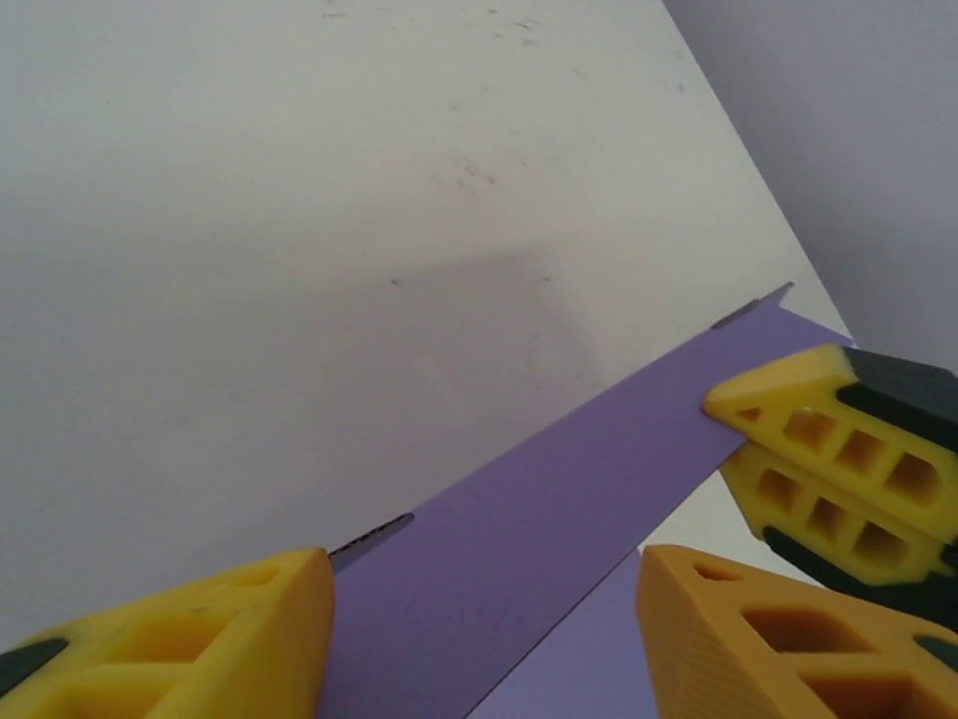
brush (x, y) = brush not found
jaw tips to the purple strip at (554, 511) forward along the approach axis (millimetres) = 33
